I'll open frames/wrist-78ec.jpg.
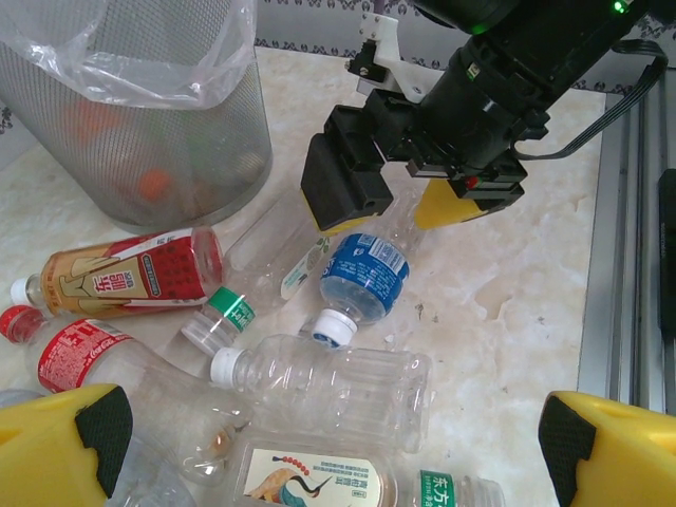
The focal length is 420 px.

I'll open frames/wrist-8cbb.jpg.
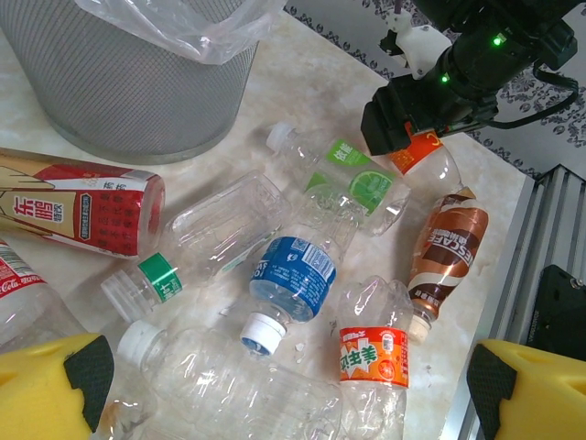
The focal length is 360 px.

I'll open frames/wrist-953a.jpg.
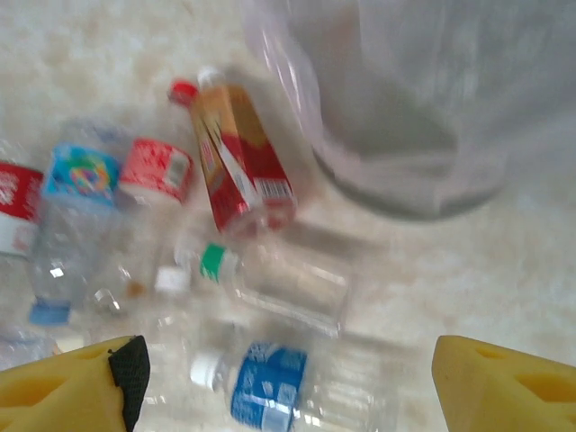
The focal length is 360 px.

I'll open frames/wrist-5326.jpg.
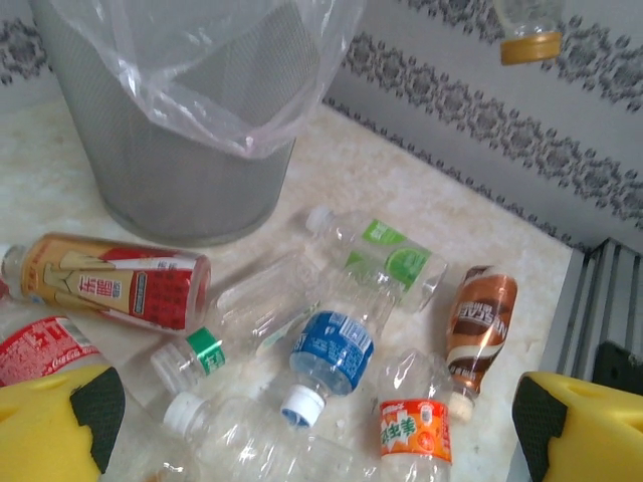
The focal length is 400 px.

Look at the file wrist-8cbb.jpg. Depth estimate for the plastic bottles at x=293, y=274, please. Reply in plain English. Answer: The plastic bottles at x=293, y=274 has a depth from the camera of 0.282 metres.
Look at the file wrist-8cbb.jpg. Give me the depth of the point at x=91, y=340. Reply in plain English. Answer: The point at x=91, y=340 is at a depth of 0.085 metres.
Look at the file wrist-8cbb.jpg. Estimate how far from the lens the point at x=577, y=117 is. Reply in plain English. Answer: The point at x=577, y=117 is at a depth of 0.513 metres.
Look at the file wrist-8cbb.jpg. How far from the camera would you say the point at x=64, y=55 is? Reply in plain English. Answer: Looking through the camera, the point at x=64, y=55 is about 0.254 metres away.
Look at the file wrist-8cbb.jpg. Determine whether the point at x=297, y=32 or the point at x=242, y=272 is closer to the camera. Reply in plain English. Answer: In the depth comparison of the point at x=297, y=32 and the point at x=242, y=272, the closer one is the point at x=242, y=272.
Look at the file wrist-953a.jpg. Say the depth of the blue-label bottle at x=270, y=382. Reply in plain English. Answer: The z-distance from the camera to the blue-label bottle at x=270, y=382 is 0.257 metres.
